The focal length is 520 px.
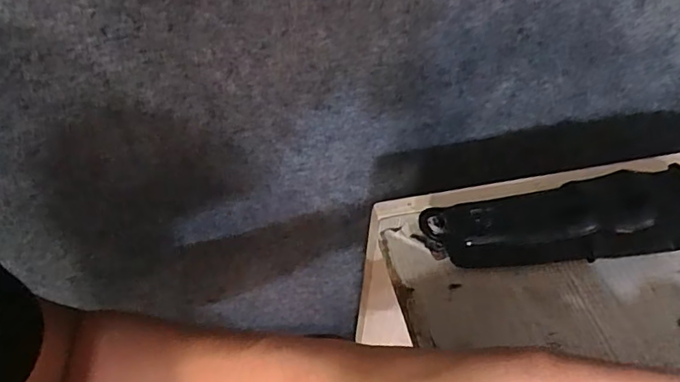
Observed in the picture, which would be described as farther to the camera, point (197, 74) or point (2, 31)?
point (197, 74)

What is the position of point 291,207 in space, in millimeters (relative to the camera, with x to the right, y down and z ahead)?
(-51, 19, 535)

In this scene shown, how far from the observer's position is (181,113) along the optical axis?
0.416 m

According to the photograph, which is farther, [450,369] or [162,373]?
[162,373]

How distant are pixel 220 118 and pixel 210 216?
12.3 centimetres

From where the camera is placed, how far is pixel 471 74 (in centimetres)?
46.2

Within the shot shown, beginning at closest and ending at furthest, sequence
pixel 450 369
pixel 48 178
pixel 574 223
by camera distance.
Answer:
pixel 450 369
pixel 574 223
pixel 48 178

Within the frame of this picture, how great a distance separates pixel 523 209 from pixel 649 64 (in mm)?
290

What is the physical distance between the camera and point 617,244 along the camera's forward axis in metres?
0.309

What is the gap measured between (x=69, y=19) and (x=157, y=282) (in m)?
0.307

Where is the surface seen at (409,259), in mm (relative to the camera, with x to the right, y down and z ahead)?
(43, 44, 329)

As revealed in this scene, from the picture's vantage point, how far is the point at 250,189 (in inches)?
19.73

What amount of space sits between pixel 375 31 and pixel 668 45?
0.925 ft

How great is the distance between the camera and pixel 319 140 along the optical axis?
473mm

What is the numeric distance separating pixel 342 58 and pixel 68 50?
19.2 cm

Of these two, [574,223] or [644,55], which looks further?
[644,55]

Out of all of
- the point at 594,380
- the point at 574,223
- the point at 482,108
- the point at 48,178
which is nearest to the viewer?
the point at 594,380

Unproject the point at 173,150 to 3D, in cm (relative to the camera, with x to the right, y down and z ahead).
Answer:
(-14.0, -3.3, 43.8)

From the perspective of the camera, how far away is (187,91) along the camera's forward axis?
403mm

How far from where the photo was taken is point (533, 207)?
0.316 m

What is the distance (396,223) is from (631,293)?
14.2 cm

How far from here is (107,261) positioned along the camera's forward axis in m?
0.515

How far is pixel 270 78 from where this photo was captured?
0.413 m
